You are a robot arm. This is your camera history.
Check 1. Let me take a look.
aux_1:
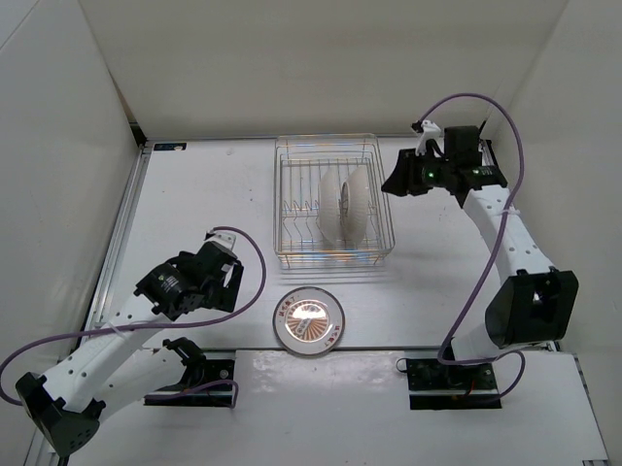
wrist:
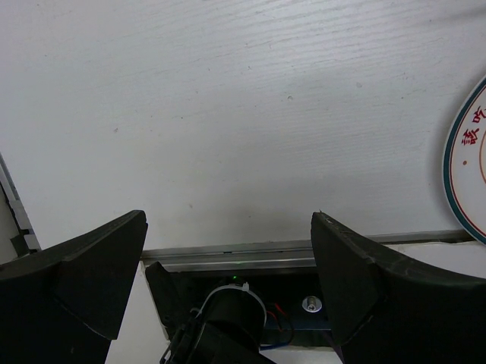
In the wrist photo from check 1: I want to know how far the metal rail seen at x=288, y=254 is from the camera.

0.294 metres.

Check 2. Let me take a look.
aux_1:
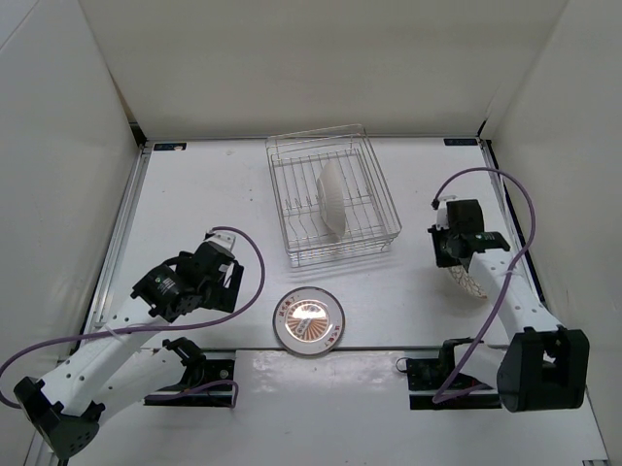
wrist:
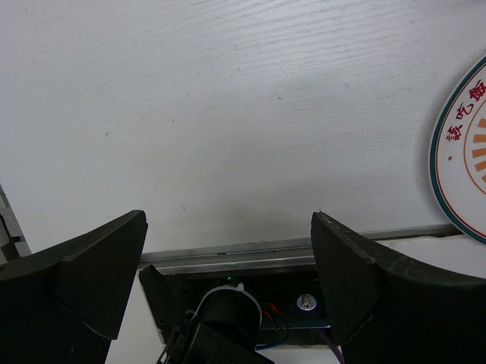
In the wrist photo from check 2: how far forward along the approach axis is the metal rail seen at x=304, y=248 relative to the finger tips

0.055 metres.

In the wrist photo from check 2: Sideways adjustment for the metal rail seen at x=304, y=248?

Right by 0.070 metres.

